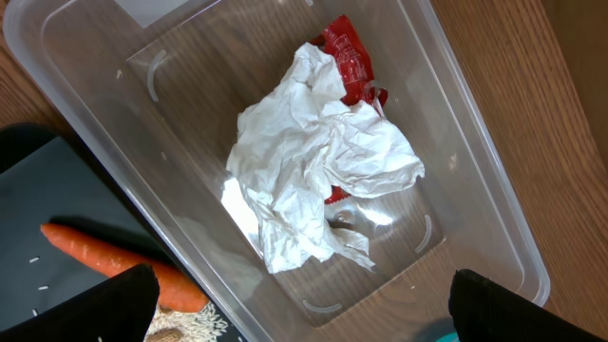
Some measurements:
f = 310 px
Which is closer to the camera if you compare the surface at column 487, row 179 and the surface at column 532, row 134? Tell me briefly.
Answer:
I'd say the surface at column 487, row 179.
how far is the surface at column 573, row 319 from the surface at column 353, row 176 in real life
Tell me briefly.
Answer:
359 mm
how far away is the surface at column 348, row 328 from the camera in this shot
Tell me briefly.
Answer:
Approximately 306 mm.
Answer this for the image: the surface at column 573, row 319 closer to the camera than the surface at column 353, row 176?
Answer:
no
